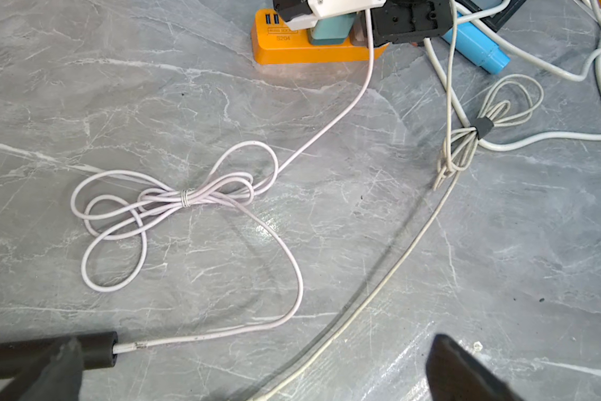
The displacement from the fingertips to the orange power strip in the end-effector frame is 1.0 inches to the right, 0.4 inches up and 13.5 inches forward.
